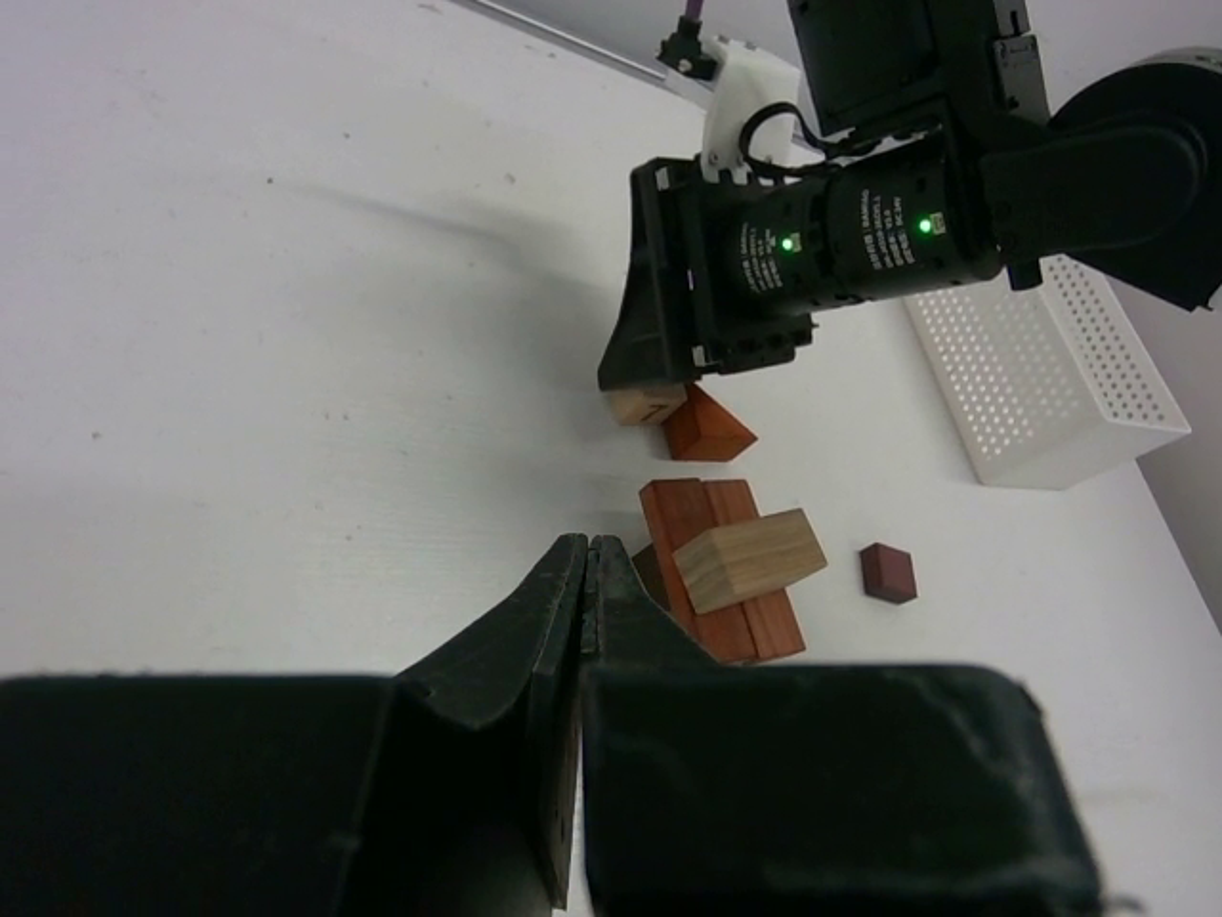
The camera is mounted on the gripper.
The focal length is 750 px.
End to end, the tan cube at (739, 562) spans about 62 mm.
Measured across, the tan cube at (739, 562) comes to 31 mm.
From where the picture was taken, the tan cube at (739, 562) is about 307 mm away.
The direct distance between the tan cube at (739, 562) and the small dark-red cube at (888, 577) works out to 171 mm.
